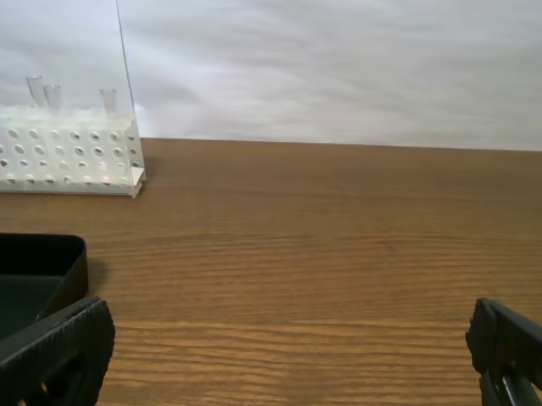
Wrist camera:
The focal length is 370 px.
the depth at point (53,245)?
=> That's 32.8 centimeters.
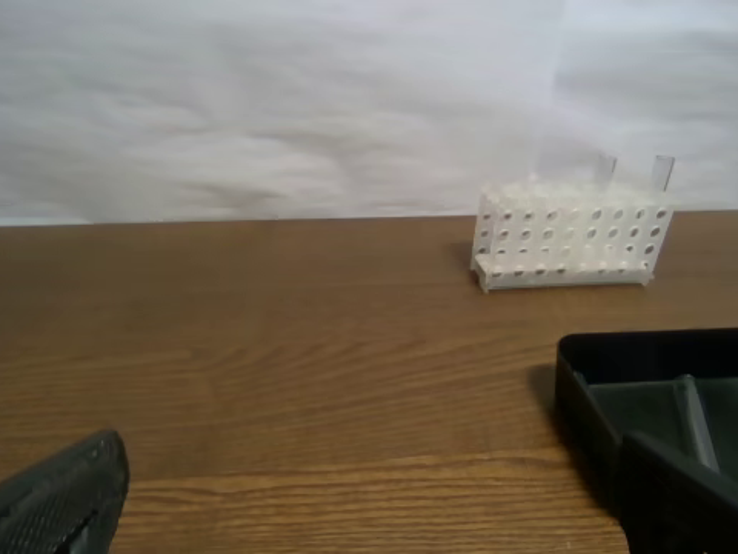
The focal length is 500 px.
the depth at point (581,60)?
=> That's 57.6 centimeters.
